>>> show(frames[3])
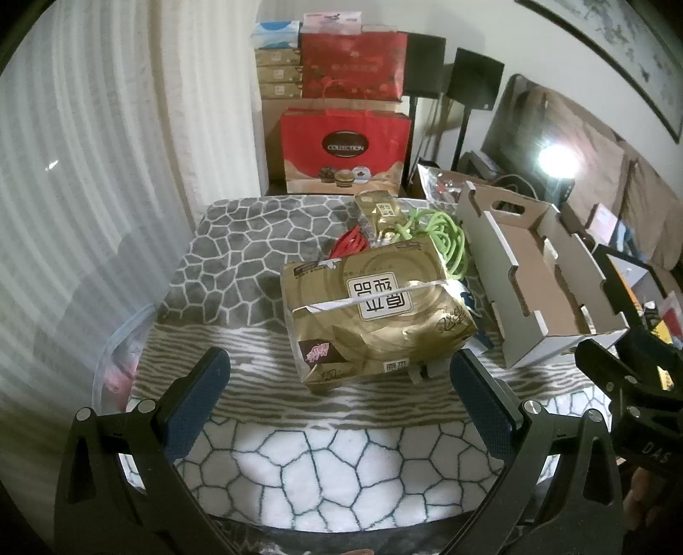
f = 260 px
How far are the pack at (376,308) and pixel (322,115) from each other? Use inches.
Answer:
about 21.9 inches
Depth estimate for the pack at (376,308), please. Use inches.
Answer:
about 6.8 inches
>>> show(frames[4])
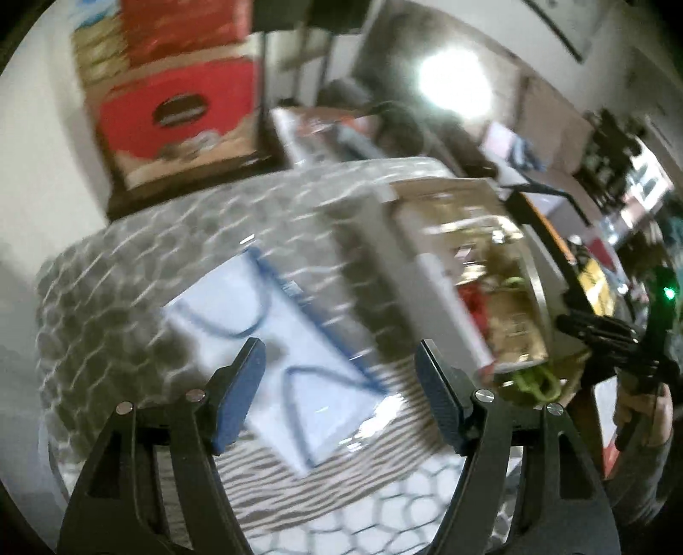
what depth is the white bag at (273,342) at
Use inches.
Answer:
about 7.6 inches
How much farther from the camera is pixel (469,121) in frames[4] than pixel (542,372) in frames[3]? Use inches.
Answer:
22.3 inches
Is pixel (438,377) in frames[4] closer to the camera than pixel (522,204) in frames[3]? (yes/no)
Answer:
yes
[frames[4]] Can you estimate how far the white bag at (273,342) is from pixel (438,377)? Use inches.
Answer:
about 5.4 inches
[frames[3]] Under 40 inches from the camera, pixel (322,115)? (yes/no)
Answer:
yes
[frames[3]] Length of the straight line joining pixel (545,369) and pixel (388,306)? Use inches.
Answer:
about 7.9 inches
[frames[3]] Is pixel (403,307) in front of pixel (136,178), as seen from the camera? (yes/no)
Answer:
yes
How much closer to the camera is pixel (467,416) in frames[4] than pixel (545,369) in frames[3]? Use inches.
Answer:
5.4 inches
